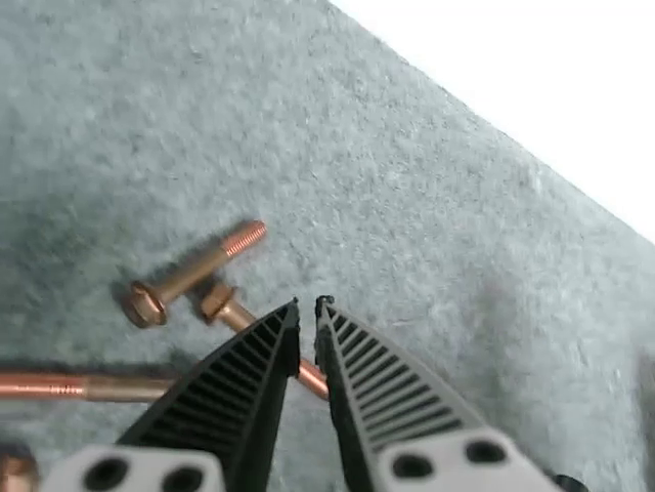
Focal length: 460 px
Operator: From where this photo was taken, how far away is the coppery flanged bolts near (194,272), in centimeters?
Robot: 19.7
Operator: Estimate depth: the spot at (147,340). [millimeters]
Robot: 186
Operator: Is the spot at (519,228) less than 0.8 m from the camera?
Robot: Yes
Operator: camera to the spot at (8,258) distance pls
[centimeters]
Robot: 17.3
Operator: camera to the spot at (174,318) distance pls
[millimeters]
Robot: 194
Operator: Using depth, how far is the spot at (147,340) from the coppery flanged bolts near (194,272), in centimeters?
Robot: 3.3
